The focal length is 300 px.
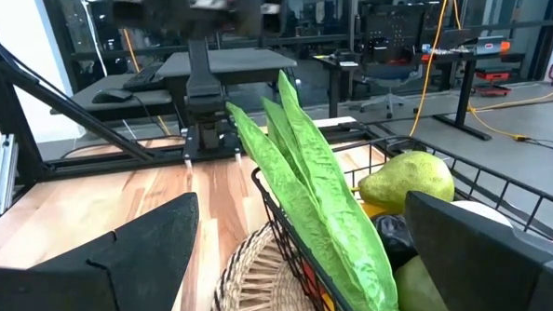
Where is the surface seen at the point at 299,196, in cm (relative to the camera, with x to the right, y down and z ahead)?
(1.9, 3.5, 25.4)

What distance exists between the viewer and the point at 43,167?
1.943 ft

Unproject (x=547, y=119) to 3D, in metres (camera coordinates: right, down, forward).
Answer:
(2.769, -0.366, 3.029)

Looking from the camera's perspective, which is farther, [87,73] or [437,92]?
[437,92]

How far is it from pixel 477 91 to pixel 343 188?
165.54 inches

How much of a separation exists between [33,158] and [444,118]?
342.5cm

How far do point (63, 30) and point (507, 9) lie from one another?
5063 mm

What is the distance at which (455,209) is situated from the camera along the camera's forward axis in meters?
0.09

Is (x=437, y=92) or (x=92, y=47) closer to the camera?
(x=92, y=47)

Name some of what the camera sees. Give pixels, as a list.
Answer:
- pear (407,179)

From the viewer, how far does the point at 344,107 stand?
141.46 inches

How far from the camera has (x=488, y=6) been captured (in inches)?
139.25

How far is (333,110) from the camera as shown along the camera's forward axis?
2.77m

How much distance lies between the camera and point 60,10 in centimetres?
303.9

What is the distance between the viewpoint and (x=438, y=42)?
94.25 inches

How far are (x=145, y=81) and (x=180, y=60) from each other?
208 millimetres

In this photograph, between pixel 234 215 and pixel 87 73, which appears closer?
pixel 234 215

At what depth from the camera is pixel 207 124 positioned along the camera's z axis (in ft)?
2.11
